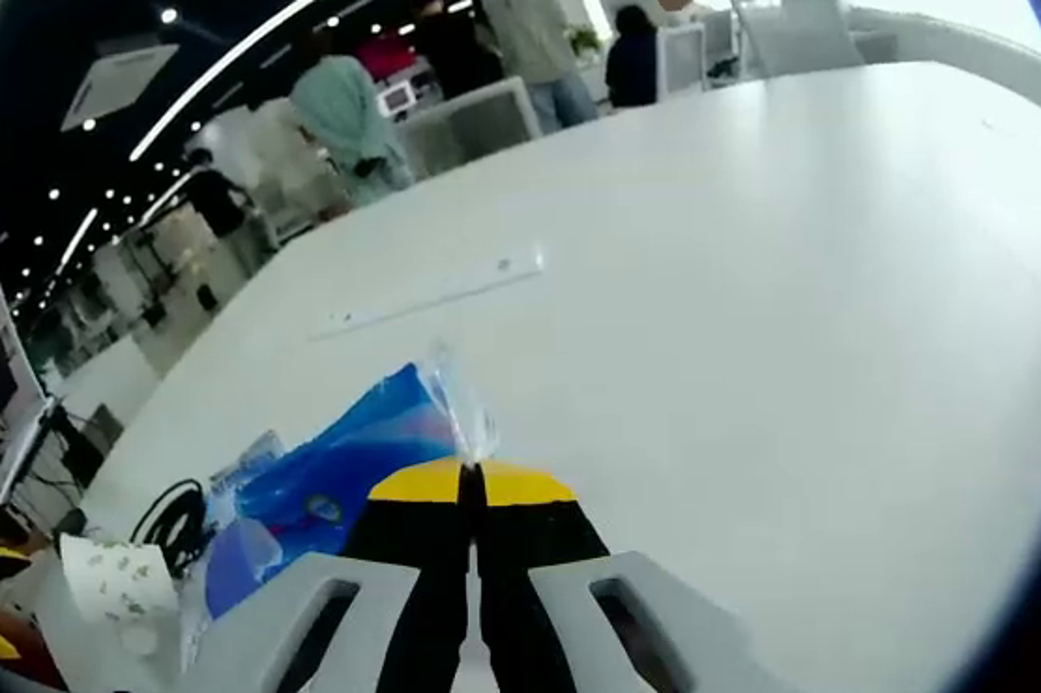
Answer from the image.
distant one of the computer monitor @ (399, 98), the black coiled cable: the computer monitor
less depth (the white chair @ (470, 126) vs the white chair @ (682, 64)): the white chair @ (470, 126)
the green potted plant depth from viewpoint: 2815 millimetres
